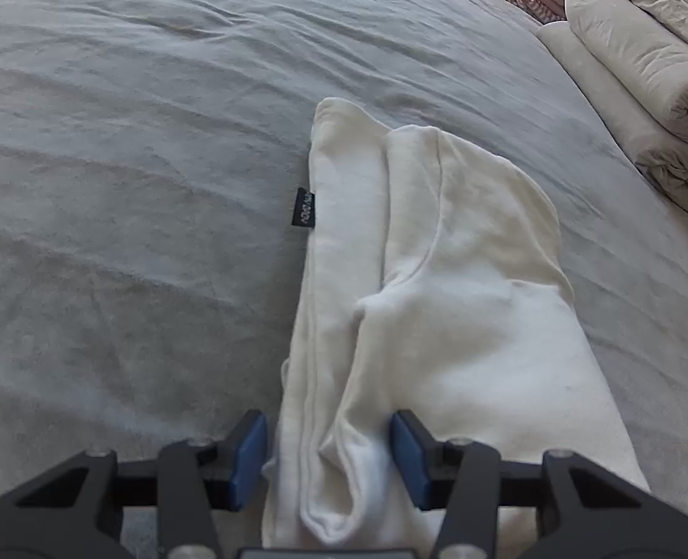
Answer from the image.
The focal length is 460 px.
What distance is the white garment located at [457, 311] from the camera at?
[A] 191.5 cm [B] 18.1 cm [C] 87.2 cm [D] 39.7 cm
[B]
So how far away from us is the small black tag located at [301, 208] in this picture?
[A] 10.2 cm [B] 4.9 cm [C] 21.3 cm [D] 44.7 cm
[C]
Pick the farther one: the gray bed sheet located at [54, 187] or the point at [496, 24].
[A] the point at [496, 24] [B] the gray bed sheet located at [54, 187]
[A]
